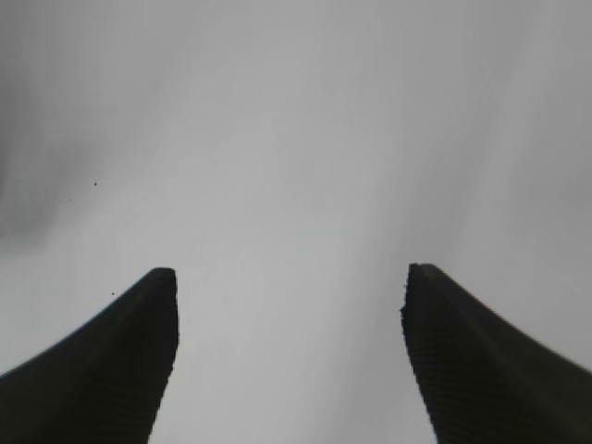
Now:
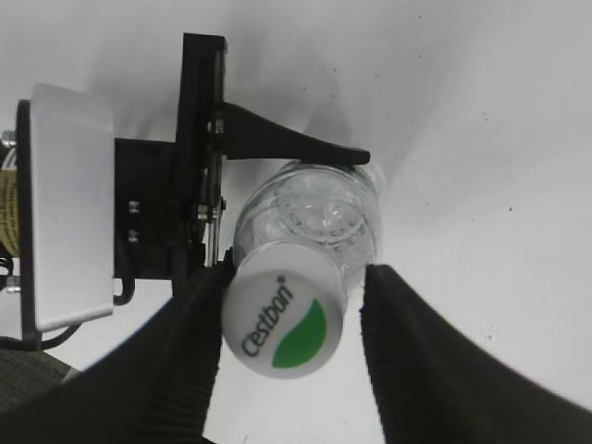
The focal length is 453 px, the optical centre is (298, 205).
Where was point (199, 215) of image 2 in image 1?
out of view
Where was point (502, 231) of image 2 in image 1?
[98, 198]
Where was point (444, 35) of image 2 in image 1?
[9, 54]
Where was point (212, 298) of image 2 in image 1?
on the gripper
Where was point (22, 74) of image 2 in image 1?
out of view
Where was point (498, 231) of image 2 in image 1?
[94, 199]
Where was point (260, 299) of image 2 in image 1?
out of view
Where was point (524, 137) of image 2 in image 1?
[90, 120]
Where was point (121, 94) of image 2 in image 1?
out of view
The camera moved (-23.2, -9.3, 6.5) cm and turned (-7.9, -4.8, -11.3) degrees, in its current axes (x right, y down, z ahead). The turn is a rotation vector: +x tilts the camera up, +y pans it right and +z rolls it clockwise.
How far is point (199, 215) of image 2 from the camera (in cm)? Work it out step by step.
Match in image 1: out of view, so can't triangulate
Depth: about 19.6 cm
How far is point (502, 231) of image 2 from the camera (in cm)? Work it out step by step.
Match in image 1: (98, 198)
Lens distortion: small
Corrected for the turn = (98, 198) rotated by (7.9, 4.8, 11.3) degrees = (150, 102)
Parallax in x = 150 - 502 = -352 px
Pixels from centre = 150 - 298 = -148 px
Depth = (focal length * move right - pixels from centre * move ahead) / parallax = (453 * (-23.2) - (-148) * 6.5) / (-352) = (-10509.6 - (-962)) / (-352) = -9547.6 / (-352) = 27.1 cm
